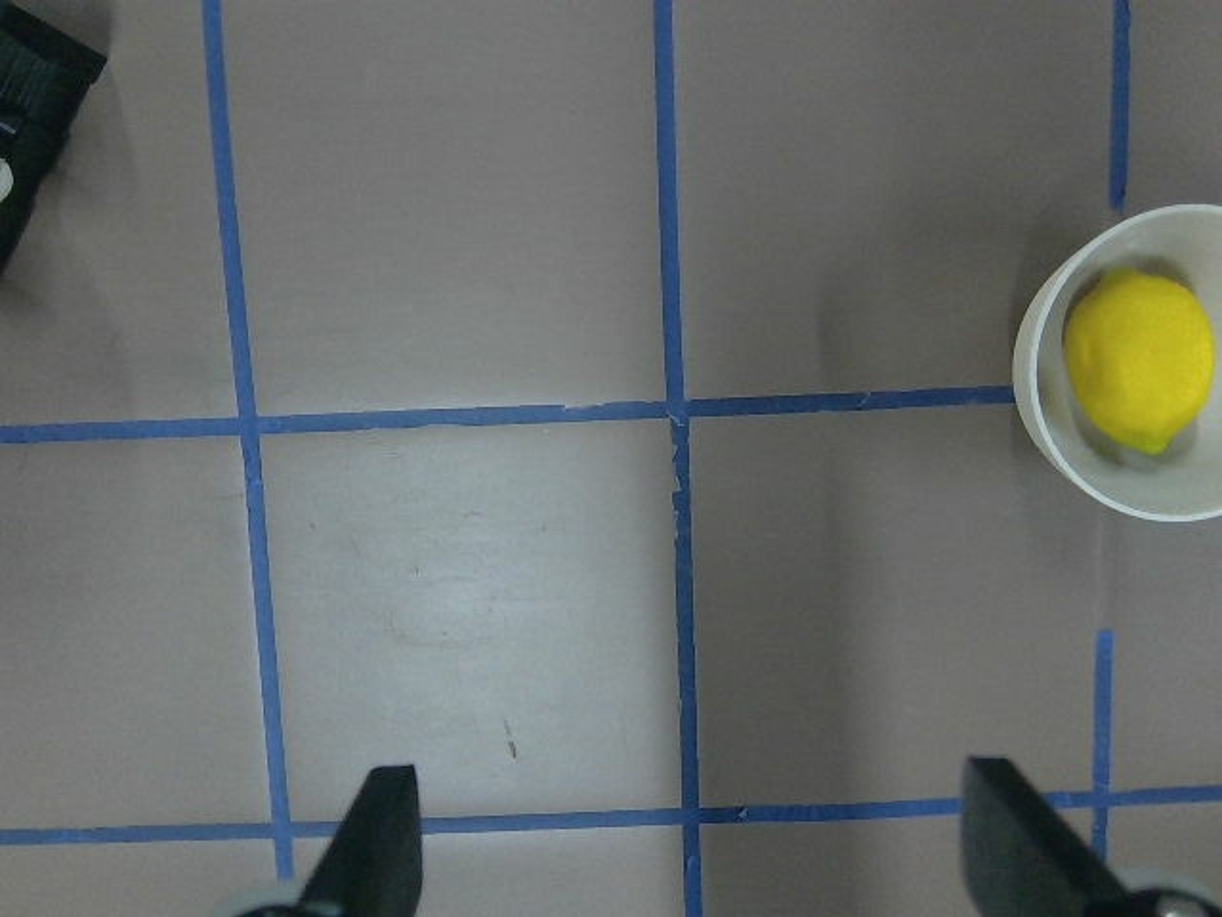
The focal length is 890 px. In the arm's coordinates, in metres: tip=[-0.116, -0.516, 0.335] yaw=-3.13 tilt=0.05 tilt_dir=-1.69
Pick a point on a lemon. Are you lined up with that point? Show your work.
Lemon: at (1138, 335)
Spot straight below the gripper: (639, 523)
Error right in the picture ≈ 0.245 m
Error up in the picture ≈ 0.096 m
Picture right, in the arm's axes = (cos(yaw), sin(yaw)) = (cos(-3.13), sin(-3.13)) = (-1.000, -0.012)
Picture up, in the arm's axes = (-sin(yaw), cos(yaw)) = (0.012, -1.000)
Move = error right × picture right + error up × picture up = 0.245 × (-1.000, -0.012) + 0.096 × (0.012, -1.000) = (-0.244, -0.099) m
Goal = tip + move = (-0.116, -0.516) + (-0.244, -0.099) = (-0.360, -0.615) m
Distance to move = √((-0.244)² + (-0.099)²) = 0.263 m
Lined up (within 0.02 m)? 0.263 ≥ 0.02, so no
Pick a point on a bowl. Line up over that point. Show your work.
Bowl: at (1173, 243)
Spot straight below the gripper: (639, 523)
Error right in the picture ≈ 0.272 m
Error up in the picture ≈ 0.144 m
Picture right, in the arm's axes = (cos(yaw), sin(yaw)) = (cos(-3.13), sin(-3.13)) = (-1.000, -0.012)
Picture up, in the arm's axes = (-sin(yaw), cos(yaw)) = (0.012, -1.000)
Move = error right × picture right + error up × picture up = 0.272 × (-1.000, -0.012) + 0.144 × (0.012, -1.000) = (-0.270, -0.147) m
Goal = tip + move = (-0.116, -0.516) + (-0.270, -0.147) = (-0.386, -0.663) m
Distance to move = √((-0.270)² + (-0.147)²) = 0.307 m
Lined up before the move (within 0.02 m)? 0.307 ≥ 0.02, so no
